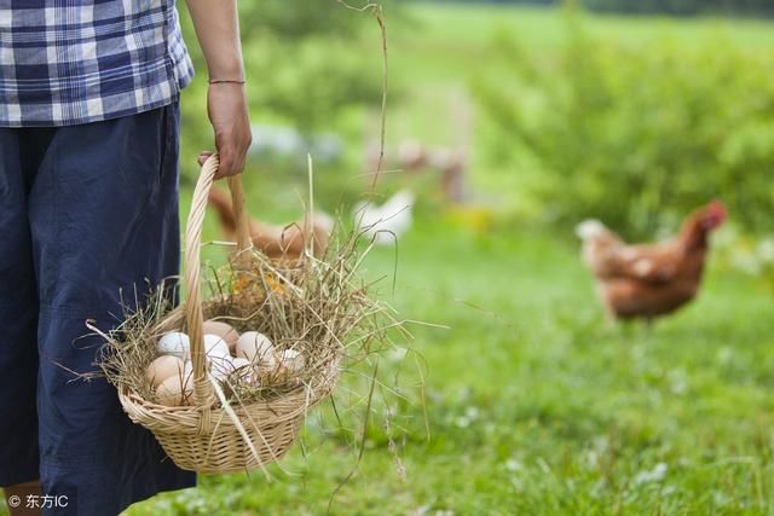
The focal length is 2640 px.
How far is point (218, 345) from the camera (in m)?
3.534
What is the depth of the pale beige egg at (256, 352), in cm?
355.6
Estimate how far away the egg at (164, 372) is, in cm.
347.1
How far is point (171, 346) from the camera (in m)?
3.519
